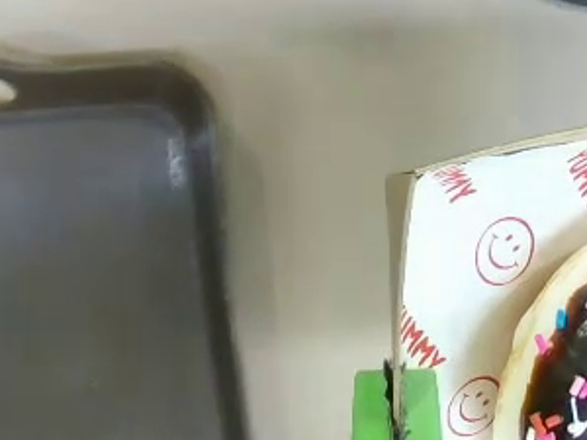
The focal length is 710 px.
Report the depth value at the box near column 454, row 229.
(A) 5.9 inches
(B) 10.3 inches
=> A
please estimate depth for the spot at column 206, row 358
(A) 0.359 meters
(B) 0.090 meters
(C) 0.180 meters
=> A
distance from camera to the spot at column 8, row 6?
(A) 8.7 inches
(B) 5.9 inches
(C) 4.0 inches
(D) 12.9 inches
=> D
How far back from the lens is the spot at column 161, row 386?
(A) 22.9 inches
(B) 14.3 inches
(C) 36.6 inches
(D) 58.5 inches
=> B
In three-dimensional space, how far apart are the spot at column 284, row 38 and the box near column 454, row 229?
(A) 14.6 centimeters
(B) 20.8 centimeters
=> B
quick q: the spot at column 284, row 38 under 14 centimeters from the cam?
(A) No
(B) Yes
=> A
